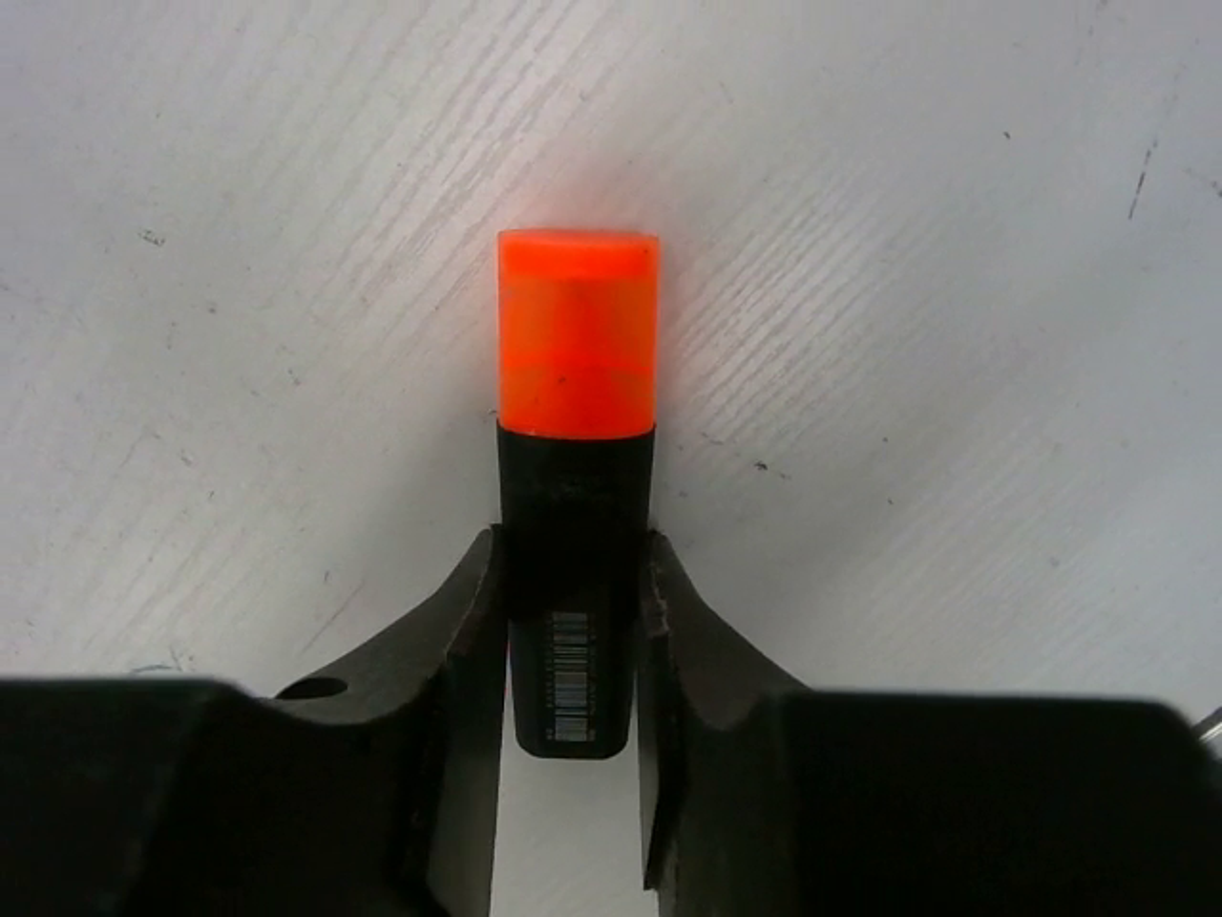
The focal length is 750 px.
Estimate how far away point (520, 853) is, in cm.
17.9
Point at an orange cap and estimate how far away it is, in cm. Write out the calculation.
Pixel: (579, 291)
Opposite edges: (579, 232), (579, 438)
Size in pixels = 438 − 232 = 206 px
Actual size ≈ 3.3 cm
Depth = focal length × actual size / size in pixels = 750 × 3.3 / 206 = 12.0 cm
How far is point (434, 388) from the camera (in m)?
0.14
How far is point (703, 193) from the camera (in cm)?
12.7
